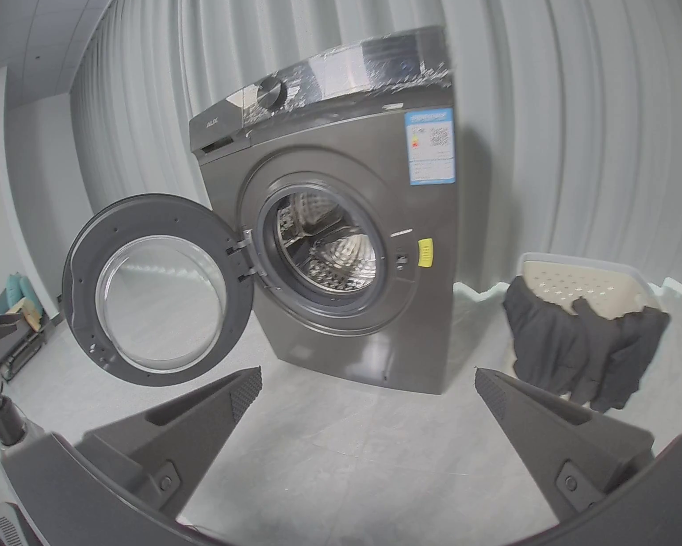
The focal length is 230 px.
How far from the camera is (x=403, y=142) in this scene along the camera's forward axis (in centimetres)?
30.7

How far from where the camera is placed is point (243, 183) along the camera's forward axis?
1.575 feet

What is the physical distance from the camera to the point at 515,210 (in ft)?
2.48

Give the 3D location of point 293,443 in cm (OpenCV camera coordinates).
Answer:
(-14.5, 49.3, 58.2)

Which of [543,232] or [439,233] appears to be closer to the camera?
[439,233]

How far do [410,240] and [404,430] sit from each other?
1.721ft

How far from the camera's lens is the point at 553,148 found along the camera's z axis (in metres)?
0.53

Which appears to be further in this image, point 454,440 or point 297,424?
point 297,424

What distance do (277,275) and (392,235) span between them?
0.33 meters

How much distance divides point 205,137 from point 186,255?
274 mm

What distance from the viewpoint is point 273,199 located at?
0.47 meters

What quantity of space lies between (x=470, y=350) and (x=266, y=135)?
0.87 meters

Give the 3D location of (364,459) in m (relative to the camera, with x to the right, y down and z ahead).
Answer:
(0.050, 0.492, 0.509)

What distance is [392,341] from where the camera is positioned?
54.2 centimetres

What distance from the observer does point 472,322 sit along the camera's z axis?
82.6 cm

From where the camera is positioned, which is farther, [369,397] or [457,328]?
[457,328]

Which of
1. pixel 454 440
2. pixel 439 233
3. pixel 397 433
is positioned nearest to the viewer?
pixel 439 233

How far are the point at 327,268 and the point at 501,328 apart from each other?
701 mm

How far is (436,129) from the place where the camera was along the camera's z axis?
0.28 m

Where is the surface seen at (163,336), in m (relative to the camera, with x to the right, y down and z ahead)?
(-1.018, 0.373, 1.133)

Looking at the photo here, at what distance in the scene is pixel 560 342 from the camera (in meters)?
0.34

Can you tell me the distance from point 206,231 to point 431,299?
0.51 m

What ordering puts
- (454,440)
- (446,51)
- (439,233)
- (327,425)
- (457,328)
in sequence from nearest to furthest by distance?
(446,51) < (439,233) < (454,440) < (327,425) < (457,328)
